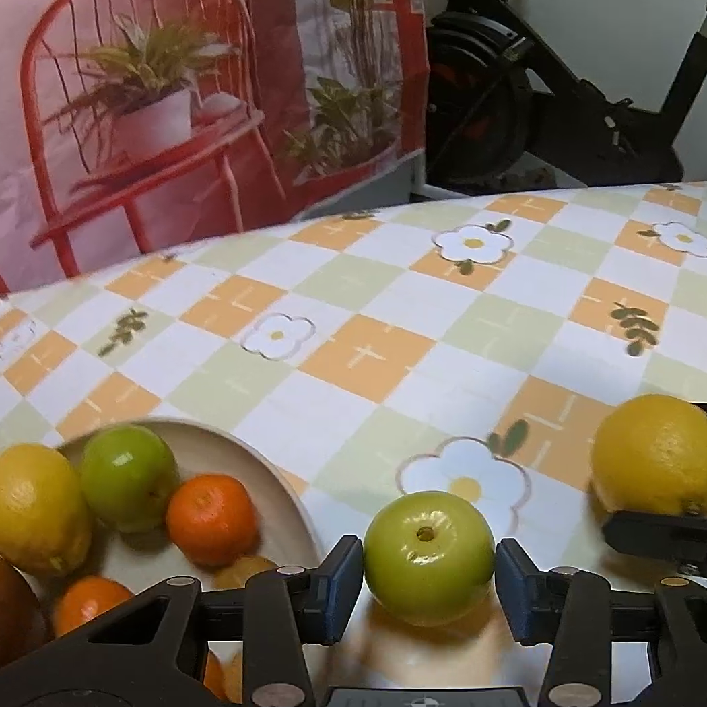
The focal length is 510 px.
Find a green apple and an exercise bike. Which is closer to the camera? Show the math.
Green apple: at (427, 544), depth ≈ 14.1 cm
Exercise bike: at (487, 115), depth ≈ 110.6 cm
Compare the depths: 14.1 < 110.6
Closer to the camera: green apple
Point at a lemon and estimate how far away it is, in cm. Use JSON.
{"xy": [34, 510], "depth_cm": 15.6}
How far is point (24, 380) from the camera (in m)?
0.275
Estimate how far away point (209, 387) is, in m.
0.263
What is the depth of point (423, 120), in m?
1.101
